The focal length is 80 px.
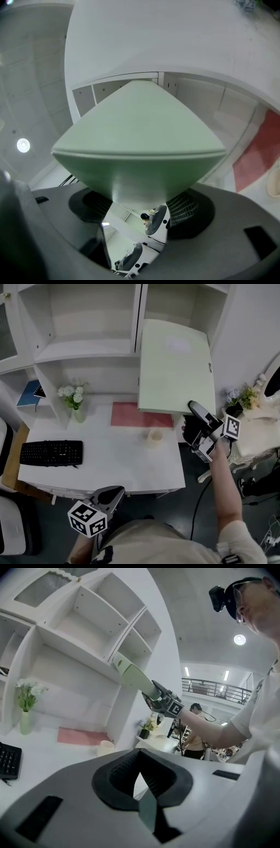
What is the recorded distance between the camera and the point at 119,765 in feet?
0.22

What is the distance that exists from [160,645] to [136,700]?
94.3 centimetres

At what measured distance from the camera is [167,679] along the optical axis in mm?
1351

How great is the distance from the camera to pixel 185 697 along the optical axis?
12.663 feet

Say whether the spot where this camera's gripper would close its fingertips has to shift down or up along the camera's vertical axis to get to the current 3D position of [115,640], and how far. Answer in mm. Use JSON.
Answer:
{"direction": "up", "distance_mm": 461}

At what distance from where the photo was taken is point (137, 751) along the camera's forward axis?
0.10 m

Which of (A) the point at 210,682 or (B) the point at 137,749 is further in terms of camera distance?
(A) the point at 210,682

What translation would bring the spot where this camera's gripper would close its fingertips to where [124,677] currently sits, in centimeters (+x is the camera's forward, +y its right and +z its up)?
(17.9, -6.2, 16.6)

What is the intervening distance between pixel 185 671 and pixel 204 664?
1.06m

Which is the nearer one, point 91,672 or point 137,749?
point 137,749

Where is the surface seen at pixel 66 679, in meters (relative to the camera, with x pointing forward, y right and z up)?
(0.428, -0.485, 0.189)

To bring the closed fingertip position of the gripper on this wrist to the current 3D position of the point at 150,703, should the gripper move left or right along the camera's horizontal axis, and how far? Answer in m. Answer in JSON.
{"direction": "right", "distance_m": 0.040}

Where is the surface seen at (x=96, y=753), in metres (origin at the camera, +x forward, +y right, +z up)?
(0.415, -0.255, -0.269)

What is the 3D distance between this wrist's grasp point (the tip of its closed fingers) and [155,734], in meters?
1.15

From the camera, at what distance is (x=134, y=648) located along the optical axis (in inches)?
23.98

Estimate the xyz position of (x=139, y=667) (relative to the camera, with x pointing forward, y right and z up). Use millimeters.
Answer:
(633, -2, 327)

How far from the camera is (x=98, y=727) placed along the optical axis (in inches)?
26.77

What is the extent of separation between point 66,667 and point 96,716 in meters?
0.43

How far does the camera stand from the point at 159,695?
1.337 ft

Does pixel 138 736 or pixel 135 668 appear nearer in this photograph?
pixel 135 668

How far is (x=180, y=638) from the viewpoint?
3.42m

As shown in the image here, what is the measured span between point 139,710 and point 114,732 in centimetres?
46.0

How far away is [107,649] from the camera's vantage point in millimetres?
419

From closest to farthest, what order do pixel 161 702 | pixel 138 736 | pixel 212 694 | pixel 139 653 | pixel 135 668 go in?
pixel 135 668
pixel 161 702
pixel 139 653
pixel 138 736
pixel 212 694

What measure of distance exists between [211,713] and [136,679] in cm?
426.7

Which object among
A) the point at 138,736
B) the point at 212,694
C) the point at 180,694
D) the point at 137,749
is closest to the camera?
the point at 137,749

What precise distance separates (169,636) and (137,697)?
53.76 inches
